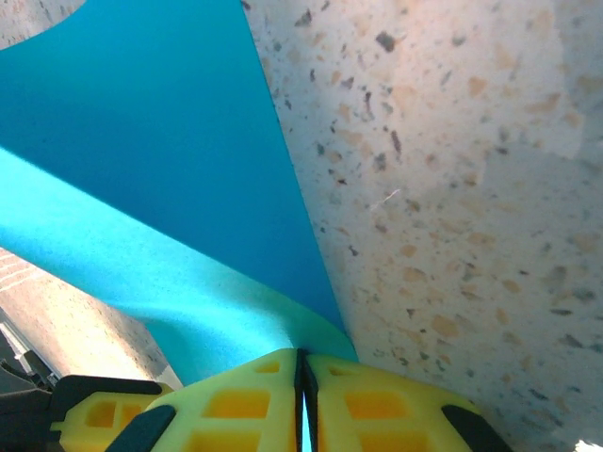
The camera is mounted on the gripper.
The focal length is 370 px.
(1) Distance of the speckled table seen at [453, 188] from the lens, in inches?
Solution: ~2.0 inches
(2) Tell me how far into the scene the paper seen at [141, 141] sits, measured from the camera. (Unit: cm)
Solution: ~7.3 centimeters
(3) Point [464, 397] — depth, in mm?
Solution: ~64 millimeters
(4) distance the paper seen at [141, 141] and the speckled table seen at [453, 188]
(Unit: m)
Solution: ~0.059 meters
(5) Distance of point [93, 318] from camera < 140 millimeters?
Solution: nope
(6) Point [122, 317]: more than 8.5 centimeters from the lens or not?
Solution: yep
